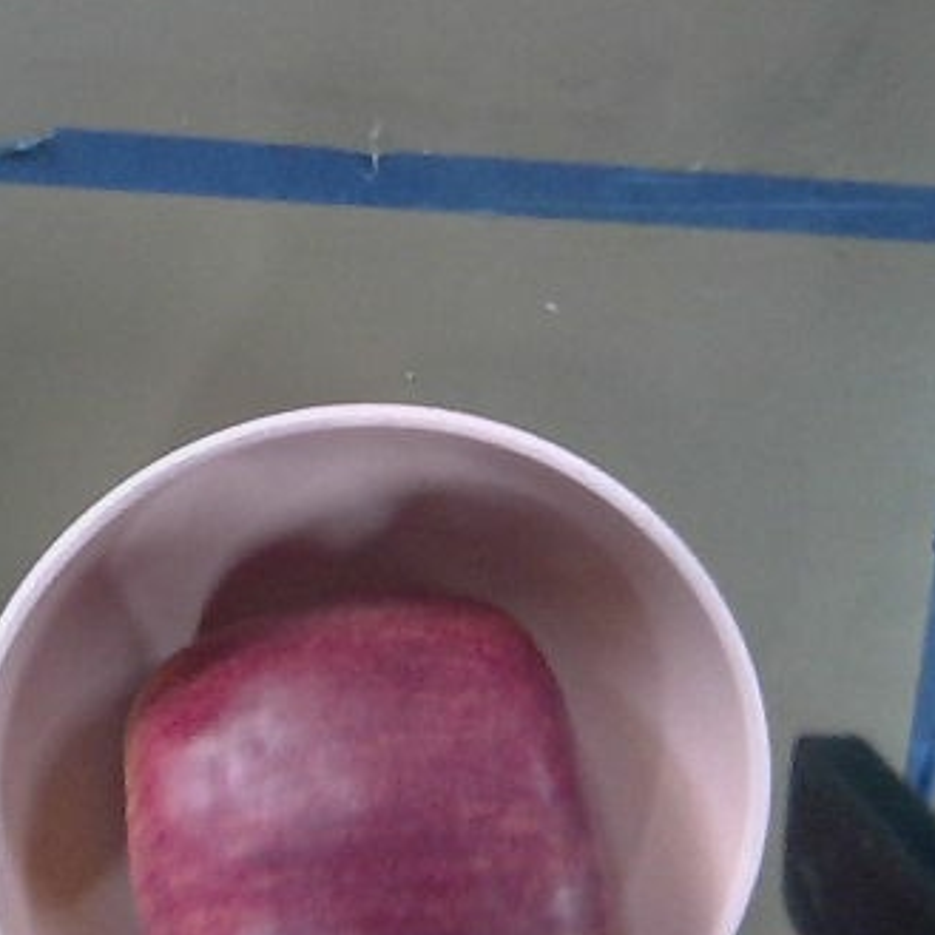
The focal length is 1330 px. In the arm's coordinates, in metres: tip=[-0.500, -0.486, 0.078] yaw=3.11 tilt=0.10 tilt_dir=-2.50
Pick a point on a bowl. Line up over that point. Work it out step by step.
Bowl: pixel (305, 507)
Going straight down, the gripper lands at: (354, 696)
Offset right in the image ≈ -0.005 m
Offset up in the image ≈ 0.021 m
Image right, in the arm's axes = (cos(yaw), sin(yaw)) = (cos(3.11), sin(3.11)) = (-1.000, 0.032)
Image up, in the arm's axes = (-sin(yaw), cos(yaw)) = (-0.032, -1.000)
Move = offset right × image right + offset up × image up = -0.005 × (-1.000, 0.032) + 0.021 × (-0.032, -1.000) = (0.004, -0.021) m
Target = tip + move = (-0.500, -0.486) + (0.004, -0.021) = (-0.496, -0.507) m
Length of the move = √(0.004² + (-0.021)²) = 0.021 m
Lined up to begin with (within 0.02 m)? 0.021 ≥ 0.02, so no
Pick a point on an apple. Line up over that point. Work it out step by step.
Apple: pixel (368, 871)
Going straight down, the gripper lands at: (354, 696)
Offset right in the image ≈ 0.001 m
Offset up in the image ≈ -0.023 m
Image right, in the arm's axes = (cos(yaw), sin(yaw)) = (cos(3.11), sin(3.11)) = (-1.000, 0.032)
Image up, in the arm's axes = (-sin(yaw), cos(yaw)) = (-0.032, -1.000)
Move = offset right × image right + offset up × image up = 0.001 × (-1.000, 0.032) + (-0.023) × (-0.032, -1.000) = (0.000, 0.023) m
Target = tip + move = (-0.500, -0.486) + (0.000, 0.023) = (-0.500, -0.463) m
Length of the move = √(0.000² + 0.023²) = 0.023 m
Lined up to begin with (within 0.02 m)? 0.023 ≥ 0.02, so no
